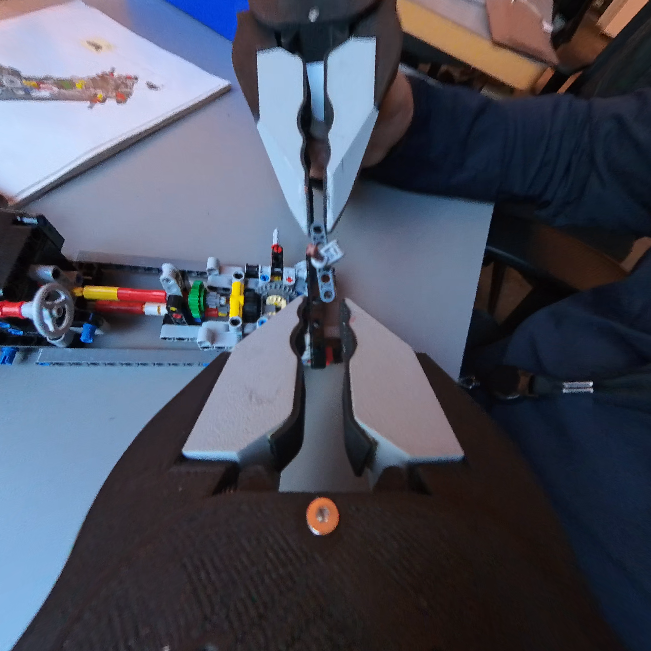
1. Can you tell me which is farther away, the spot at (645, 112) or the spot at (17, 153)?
The spot at (645, 112)
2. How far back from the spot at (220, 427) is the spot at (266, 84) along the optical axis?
Roughly 7 cm
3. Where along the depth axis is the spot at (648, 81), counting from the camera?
Roughly 70 cm
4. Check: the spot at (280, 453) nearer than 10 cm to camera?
Yes
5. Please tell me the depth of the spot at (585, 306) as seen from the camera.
Roughly 24 cm
